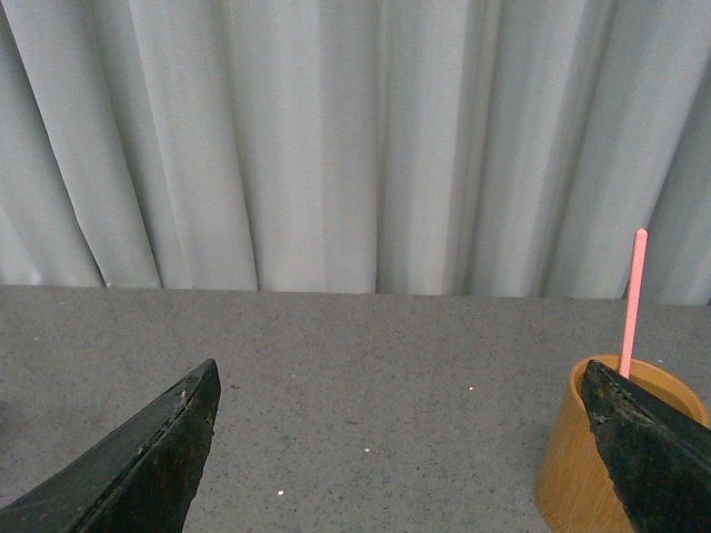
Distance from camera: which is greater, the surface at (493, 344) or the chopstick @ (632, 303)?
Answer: That would be the surface at (493, 344).
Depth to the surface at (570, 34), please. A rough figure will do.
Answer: That's 46 cm.
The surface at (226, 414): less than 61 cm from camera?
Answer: yes
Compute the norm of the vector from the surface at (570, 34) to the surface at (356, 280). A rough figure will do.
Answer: 39 cm or so.
